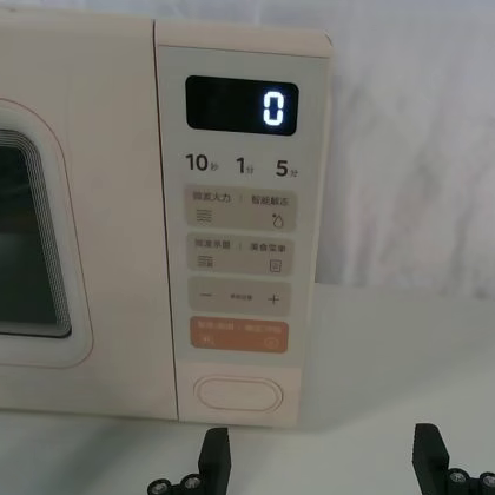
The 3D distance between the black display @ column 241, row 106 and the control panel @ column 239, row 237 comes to 75 mm.
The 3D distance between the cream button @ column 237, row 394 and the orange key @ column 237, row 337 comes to 51 mm.
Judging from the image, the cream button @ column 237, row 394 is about 64 mm long.
